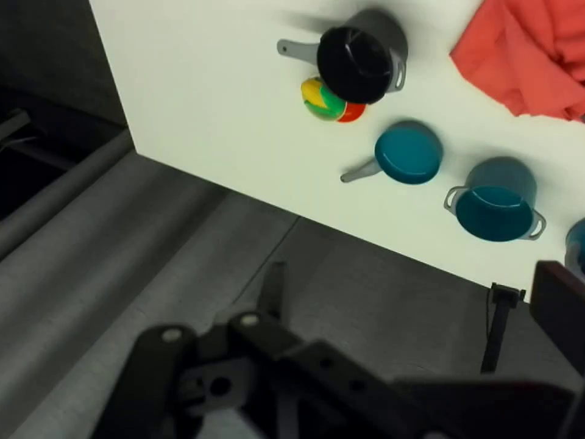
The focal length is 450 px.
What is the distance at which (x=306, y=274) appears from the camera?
119.5 cm

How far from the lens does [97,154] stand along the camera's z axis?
166.3cm

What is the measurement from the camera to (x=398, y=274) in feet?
3.884

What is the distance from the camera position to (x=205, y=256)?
123.2 cm

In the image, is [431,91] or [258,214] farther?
[258,214]

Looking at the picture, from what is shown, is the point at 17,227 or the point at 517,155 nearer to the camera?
the point at 517,155

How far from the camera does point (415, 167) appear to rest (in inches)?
30.17

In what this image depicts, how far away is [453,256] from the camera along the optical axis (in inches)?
34.67

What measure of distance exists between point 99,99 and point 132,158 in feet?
4.465

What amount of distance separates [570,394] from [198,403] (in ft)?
0.279

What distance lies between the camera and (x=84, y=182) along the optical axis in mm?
1543

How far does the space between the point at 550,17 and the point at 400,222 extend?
1.497 feet

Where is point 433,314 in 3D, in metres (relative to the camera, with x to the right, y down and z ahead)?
(0.358, 0.241, 1.113)

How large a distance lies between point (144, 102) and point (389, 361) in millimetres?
819

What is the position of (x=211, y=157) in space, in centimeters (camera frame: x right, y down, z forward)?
(-18.5, -14.3, 104.0)

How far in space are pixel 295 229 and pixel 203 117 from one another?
44.3 centimetres

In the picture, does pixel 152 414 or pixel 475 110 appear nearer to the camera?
pixel 152 414

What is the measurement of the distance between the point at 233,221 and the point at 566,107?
909 mm

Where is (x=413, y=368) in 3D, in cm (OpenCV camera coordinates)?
(28.4, 35.0, 103.1)

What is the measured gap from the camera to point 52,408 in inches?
40.26

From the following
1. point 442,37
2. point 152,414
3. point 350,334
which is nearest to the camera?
point 152,414

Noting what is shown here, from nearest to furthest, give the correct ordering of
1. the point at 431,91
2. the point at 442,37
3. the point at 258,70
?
1. the point at 442,37
2. the point at 431,91
3. the point at 258,70

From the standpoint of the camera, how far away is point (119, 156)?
5.453ft
